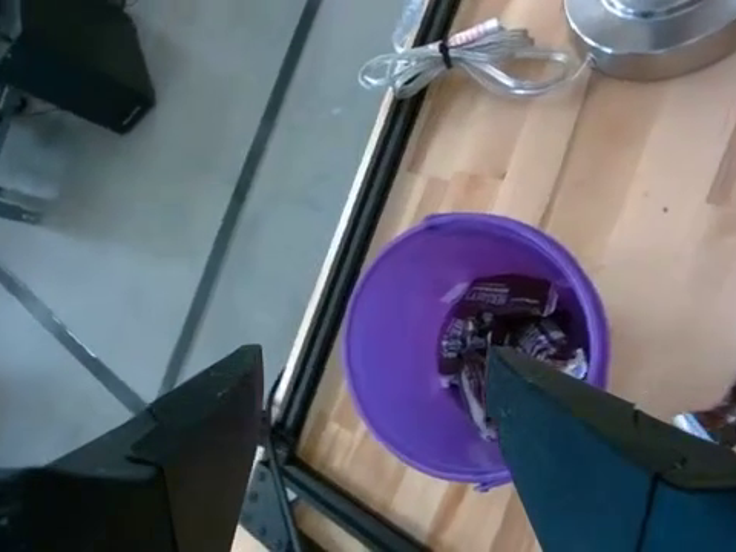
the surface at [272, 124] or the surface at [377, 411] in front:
surface at [377, 411]
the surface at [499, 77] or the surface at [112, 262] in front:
surface at [499, 77]
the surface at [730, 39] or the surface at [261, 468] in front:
surface at [730, 39]
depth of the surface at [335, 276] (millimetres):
450
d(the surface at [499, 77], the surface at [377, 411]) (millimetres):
273
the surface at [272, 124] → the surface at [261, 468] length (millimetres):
1513
